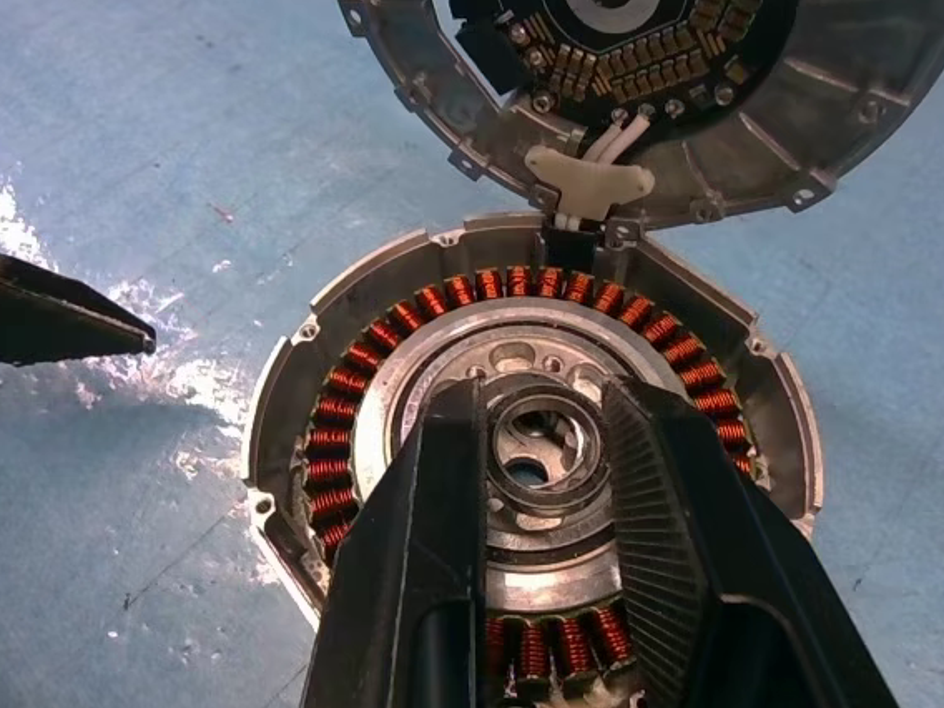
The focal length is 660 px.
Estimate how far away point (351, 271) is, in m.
0.135
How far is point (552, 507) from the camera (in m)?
0.102
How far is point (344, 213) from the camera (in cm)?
19.3
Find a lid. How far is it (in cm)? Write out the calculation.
Pixel: (737, 60)
Endpoints: (391, 77), (936, 77)
Size in the image = 936 - 391 = 545 px
Actual size: about 9.0 cm
Depth = focal length * actual size / size in the image = 660 * 9.0 / 545 = 10.9 cm
